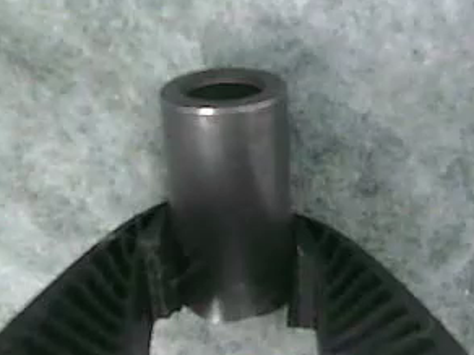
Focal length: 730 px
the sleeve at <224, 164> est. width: 0.018m
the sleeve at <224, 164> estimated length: 0.038m
